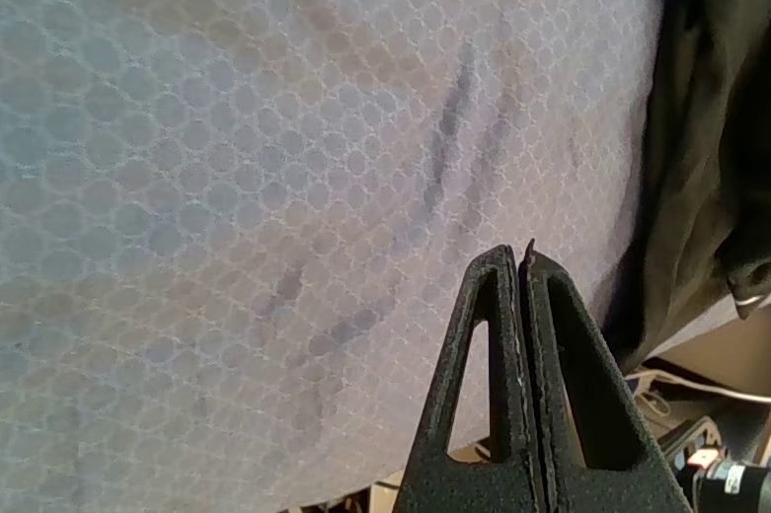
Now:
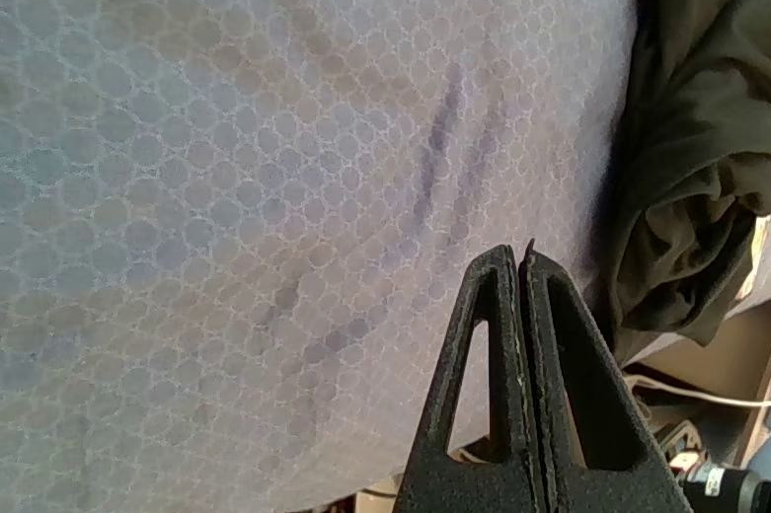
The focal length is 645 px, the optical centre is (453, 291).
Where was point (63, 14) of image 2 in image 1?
out of view
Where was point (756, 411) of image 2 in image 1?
out of view
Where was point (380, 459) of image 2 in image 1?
[389, 453]
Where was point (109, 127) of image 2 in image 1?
[96, 105]
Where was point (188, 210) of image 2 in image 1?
[182, 194]
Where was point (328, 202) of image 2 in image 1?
[332, 188]
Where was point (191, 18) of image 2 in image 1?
out of view
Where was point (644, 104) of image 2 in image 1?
[666, 88]
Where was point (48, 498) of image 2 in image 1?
[40, 493]
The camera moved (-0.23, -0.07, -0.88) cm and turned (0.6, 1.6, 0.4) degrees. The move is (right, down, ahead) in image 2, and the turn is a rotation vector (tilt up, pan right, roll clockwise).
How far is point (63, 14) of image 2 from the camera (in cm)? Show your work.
Same point in image 1: out of view, so can't triangulate
Estimated depth ≈ 12.1 cm
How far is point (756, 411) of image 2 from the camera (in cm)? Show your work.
Same point in image 1: out of view, so can't triangulate
Estimated depth ≈ 131.4 cm
